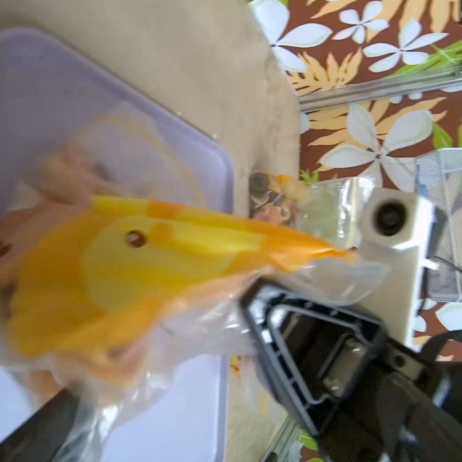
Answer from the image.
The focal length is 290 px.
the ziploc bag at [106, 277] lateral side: left
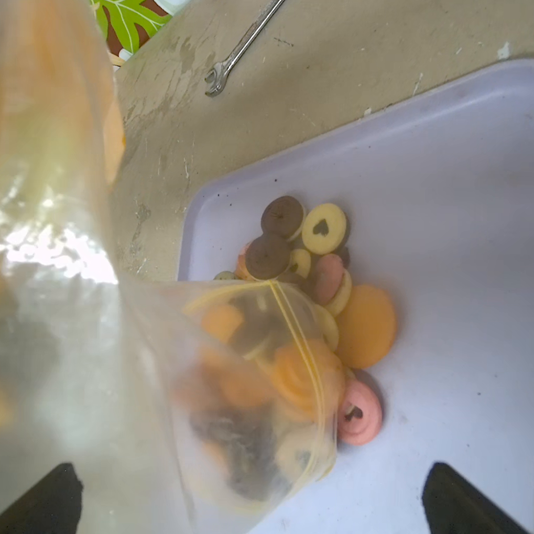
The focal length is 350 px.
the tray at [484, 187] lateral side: right
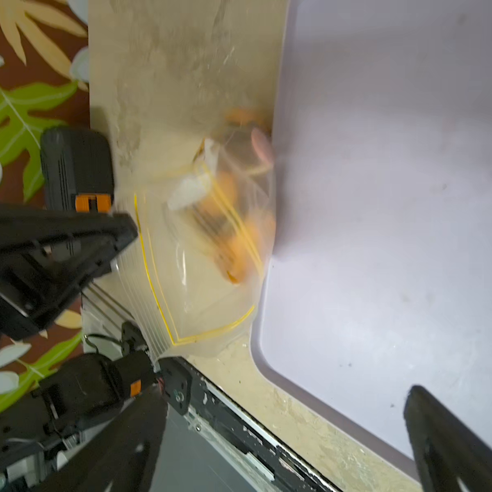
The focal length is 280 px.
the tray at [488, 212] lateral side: right
